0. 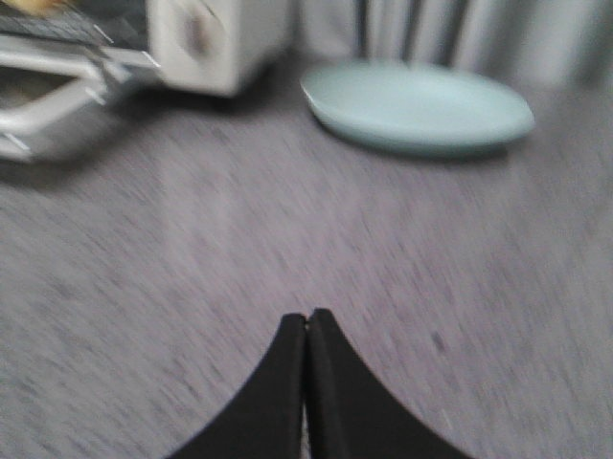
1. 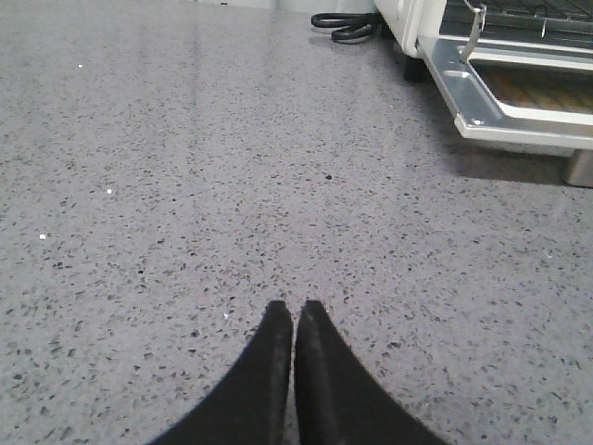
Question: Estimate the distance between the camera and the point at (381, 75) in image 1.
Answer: It's about 414 millimetres away.

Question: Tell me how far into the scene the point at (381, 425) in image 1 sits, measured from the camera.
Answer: Close to 64 millimetres.

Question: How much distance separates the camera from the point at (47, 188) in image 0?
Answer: Around 286 millimetres.

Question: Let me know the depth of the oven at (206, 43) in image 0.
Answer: Roughly 371 millimetres.

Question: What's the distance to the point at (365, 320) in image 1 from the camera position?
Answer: About 176 millimetres from the camera.

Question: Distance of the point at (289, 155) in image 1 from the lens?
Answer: 279 millimetres from the camera.

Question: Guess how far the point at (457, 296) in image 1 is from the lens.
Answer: The point at (457, 296) in image 1 sits about 191 millimetres away.

